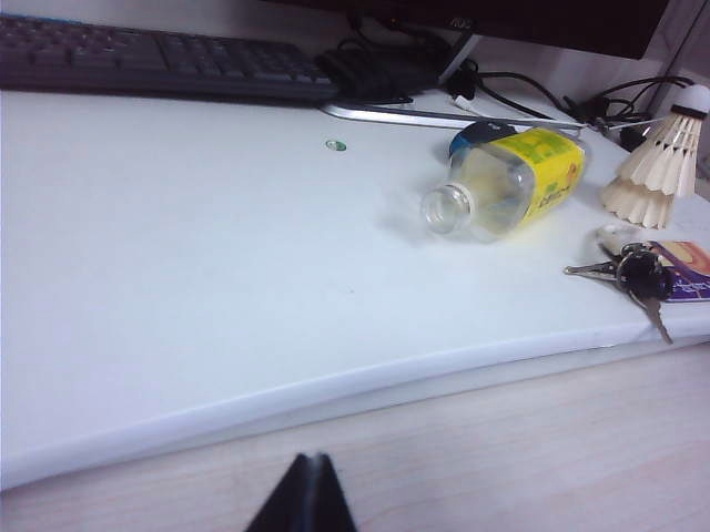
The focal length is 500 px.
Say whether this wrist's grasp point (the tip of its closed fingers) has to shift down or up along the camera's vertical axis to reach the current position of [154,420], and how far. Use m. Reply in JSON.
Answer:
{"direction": "down", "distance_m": 0.019}

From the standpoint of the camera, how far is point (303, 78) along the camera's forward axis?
1.518 feet

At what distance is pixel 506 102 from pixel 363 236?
0.408 metres

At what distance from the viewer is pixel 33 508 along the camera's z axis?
20.4 cm

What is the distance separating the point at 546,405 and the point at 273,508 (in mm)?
276

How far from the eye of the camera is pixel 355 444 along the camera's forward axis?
26.4 cm

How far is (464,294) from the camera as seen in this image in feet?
0.979

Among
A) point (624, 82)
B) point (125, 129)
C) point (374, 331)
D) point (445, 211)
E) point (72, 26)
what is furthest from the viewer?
point (624, 82)

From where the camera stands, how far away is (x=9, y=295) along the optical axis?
8.64 inches

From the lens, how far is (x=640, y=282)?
0.329m

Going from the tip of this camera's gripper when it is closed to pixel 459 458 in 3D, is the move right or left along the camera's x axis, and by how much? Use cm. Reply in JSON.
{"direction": "right", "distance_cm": 6.1}

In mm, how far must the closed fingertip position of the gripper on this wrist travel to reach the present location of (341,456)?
173

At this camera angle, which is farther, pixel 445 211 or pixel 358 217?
pixel 358 217

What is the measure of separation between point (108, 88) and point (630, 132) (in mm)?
638

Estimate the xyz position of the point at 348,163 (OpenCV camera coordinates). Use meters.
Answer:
(-0.013, -0.084, 0.407)

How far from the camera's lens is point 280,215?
322 mm

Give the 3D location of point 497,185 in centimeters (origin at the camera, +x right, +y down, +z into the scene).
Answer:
(8.5, -5.2, 32.1)

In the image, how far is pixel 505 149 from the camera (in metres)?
0.340

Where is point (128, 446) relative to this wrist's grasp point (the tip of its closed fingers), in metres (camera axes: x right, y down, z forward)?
(-0.077, 0.027, 0.089)

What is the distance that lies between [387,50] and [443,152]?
182mm

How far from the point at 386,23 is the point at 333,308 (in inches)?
17.01

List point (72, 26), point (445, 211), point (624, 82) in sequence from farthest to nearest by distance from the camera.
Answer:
point (624, 82) > point (72, 26) > point (445, 211)

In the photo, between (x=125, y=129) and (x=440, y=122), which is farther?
(x=440, y=122)

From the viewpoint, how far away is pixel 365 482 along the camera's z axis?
0.817 ft

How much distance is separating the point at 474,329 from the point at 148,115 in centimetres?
29.8

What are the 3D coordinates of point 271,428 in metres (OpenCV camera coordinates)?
(-0.046, 0.080, 0.249)

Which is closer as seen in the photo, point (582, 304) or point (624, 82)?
point (582, 304)
